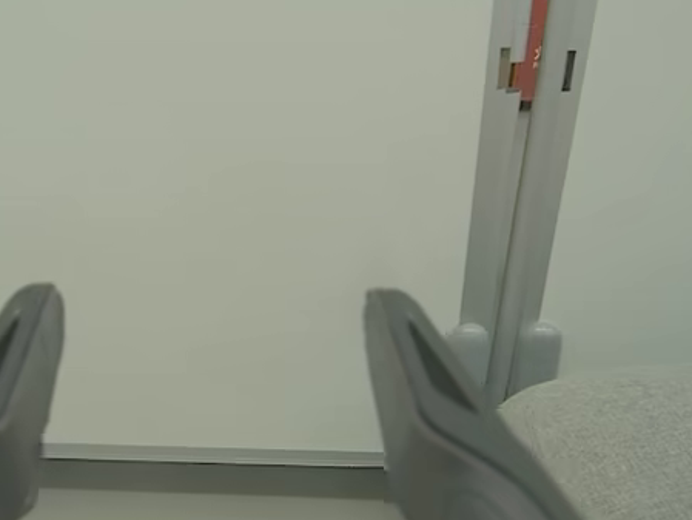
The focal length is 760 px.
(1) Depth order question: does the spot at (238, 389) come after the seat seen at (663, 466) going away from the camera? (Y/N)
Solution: Y
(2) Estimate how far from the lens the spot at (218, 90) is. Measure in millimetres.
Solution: 673
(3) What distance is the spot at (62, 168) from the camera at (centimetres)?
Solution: 68.3
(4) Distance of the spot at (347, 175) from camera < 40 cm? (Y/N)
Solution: N
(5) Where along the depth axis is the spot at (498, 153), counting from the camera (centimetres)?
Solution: 72.8
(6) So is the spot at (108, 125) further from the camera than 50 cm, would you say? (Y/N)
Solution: Y
